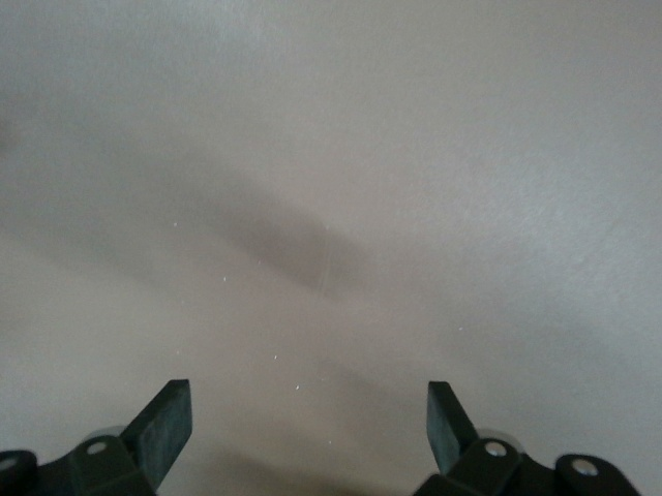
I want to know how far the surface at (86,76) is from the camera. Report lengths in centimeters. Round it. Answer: 21 cm
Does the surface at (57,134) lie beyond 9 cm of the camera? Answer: Yes
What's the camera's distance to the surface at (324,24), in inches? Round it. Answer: 8 in
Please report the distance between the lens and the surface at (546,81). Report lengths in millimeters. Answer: 204 mm
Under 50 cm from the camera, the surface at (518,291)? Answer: Yes
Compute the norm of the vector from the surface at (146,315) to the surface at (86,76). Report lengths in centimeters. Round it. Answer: 14 cm
